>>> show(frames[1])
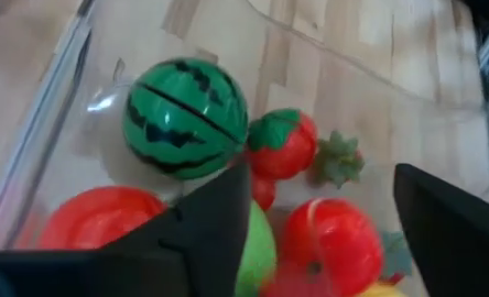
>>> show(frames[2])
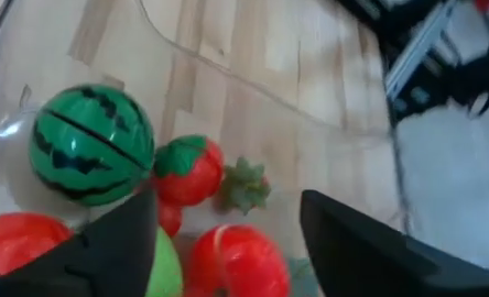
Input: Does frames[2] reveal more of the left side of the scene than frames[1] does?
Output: no
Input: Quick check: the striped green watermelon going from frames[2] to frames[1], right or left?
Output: right
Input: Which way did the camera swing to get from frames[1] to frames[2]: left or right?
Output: right
